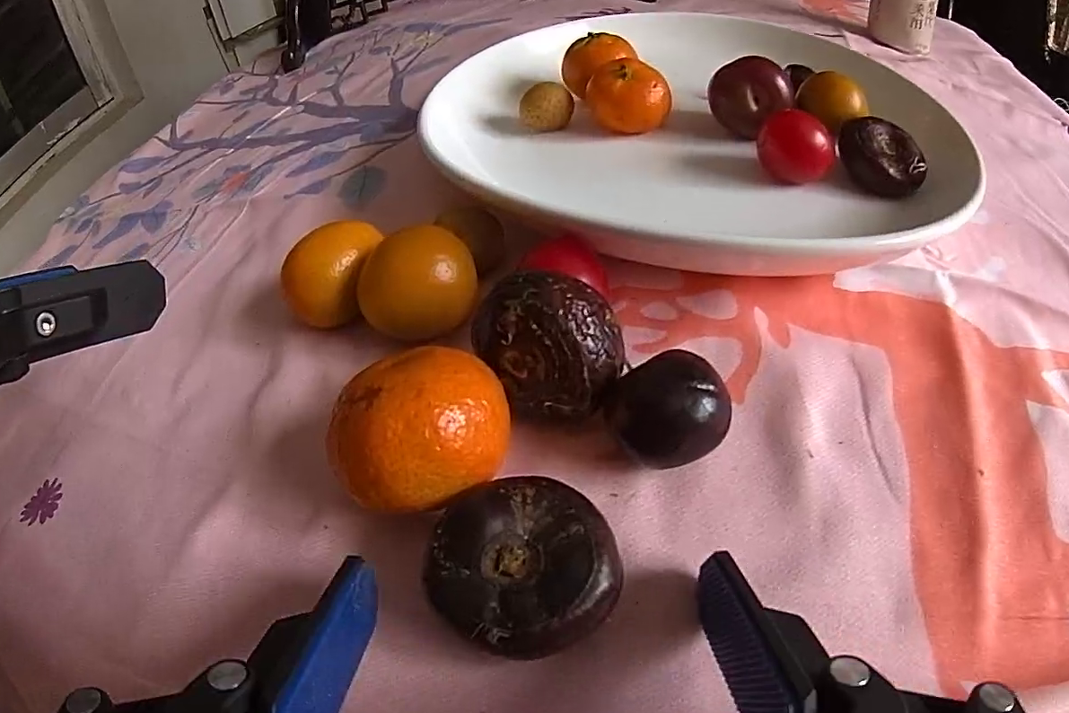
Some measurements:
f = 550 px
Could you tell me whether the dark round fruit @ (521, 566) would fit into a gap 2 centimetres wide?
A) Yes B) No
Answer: B
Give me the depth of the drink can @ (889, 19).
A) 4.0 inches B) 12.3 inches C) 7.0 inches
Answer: B
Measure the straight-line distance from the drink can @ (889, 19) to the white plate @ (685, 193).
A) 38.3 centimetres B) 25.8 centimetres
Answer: A
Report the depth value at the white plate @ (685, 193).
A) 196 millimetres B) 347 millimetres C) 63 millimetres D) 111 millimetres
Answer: A
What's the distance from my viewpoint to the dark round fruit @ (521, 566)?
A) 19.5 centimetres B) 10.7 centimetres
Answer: B
